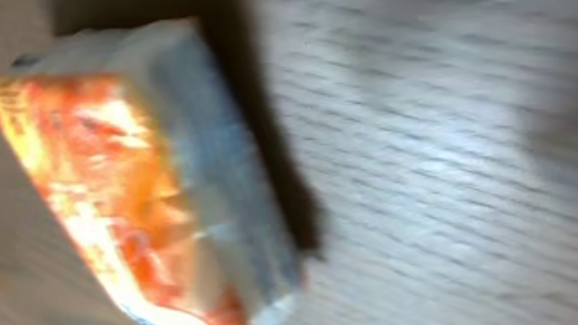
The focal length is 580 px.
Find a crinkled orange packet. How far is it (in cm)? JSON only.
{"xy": [140, 200], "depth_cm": 11.5}
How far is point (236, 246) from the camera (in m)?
0.123
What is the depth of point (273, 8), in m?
0.106
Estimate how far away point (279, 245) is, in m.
0.132
